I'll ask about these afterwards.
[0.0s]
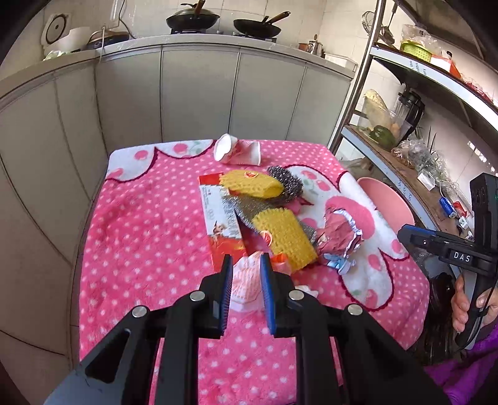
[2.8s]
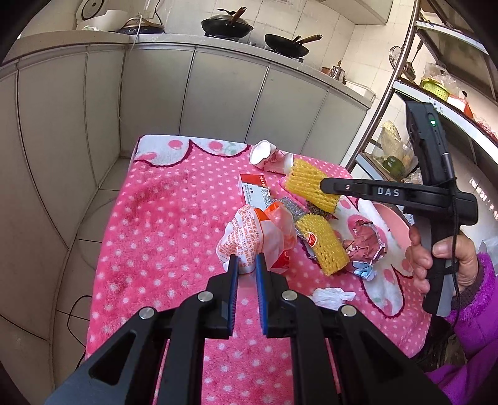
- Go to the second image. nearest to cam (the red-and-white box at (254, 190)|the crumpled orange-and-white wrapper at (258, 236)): the crumpled orange-and-white wrapper
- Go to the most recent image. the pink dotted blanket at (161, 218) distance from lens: 21.8 cm
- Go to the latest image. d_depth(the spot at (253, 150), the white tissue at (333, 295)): 18.6 cm
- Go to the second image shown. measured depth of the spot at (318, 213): 27.1 cm
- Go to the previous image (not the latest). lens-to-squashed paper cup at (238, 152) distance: 34.8 cm
